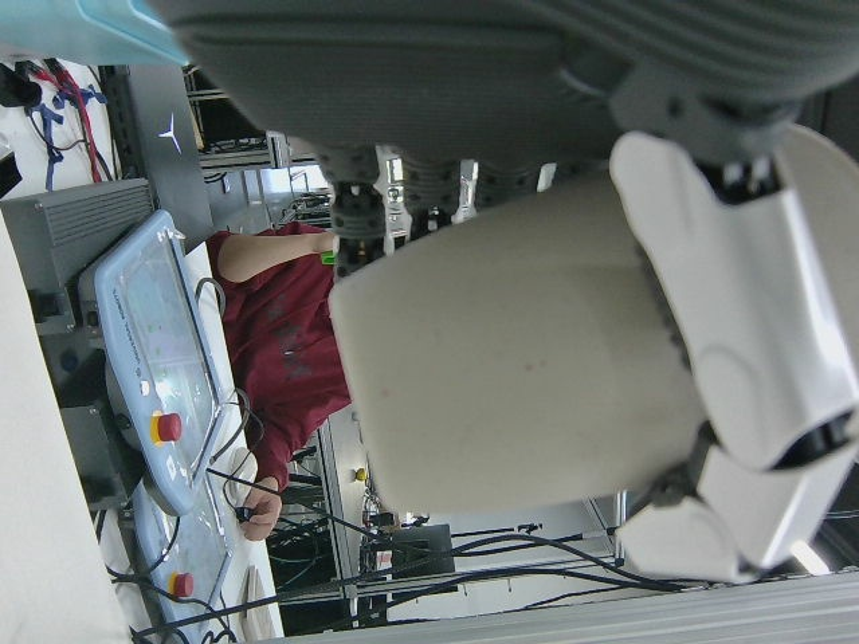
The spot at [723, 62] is thirty-four centimetres above the table.
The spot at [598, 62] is thirty-three centimetres above the table.
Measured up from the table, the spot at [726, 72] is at thirty-four centimetres.
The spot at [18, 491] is zero centimetres above the table.
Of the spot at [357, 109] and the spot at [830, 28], the spot at [830, 28] is higher.
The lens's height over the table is thirty-one centimetres.
